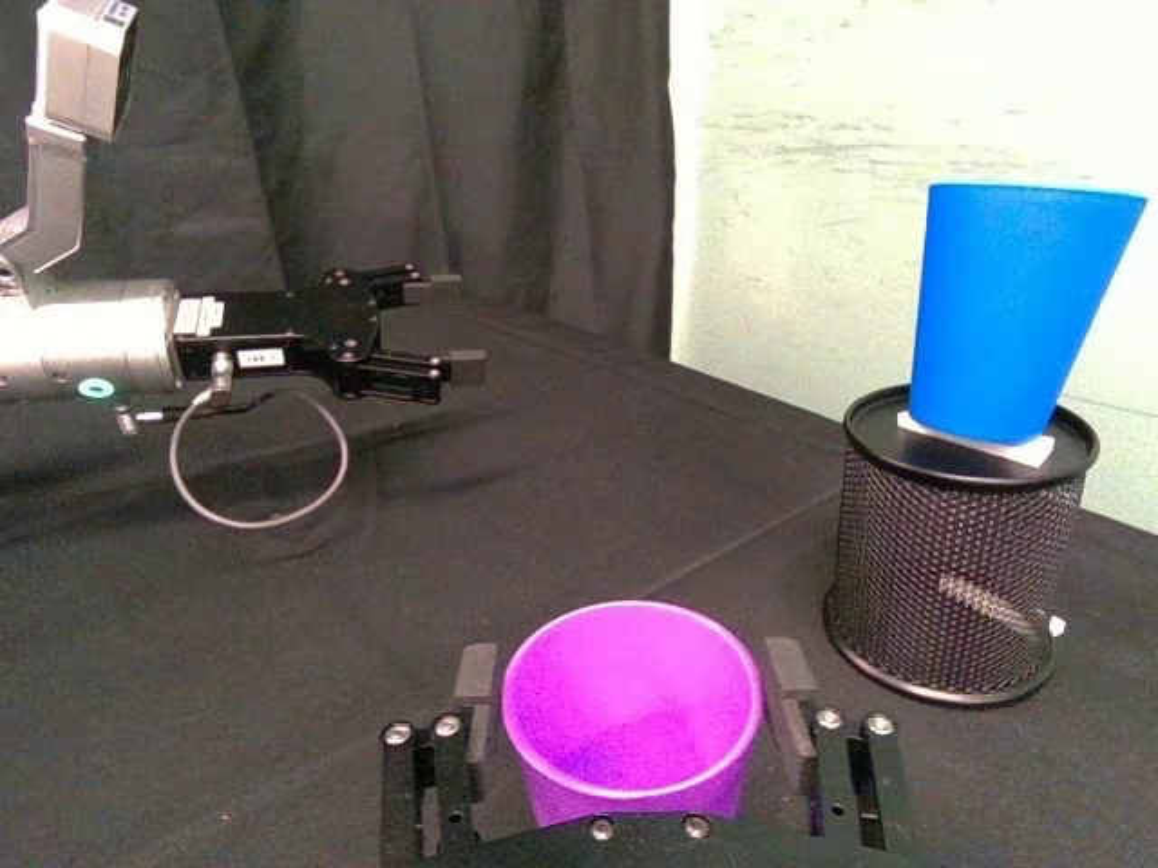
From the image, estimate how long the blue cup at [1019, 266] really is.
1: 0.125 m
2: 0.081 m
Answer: 2
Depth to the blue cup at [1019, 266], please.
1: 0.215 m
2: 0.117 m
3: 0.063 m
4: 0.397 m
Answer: 1
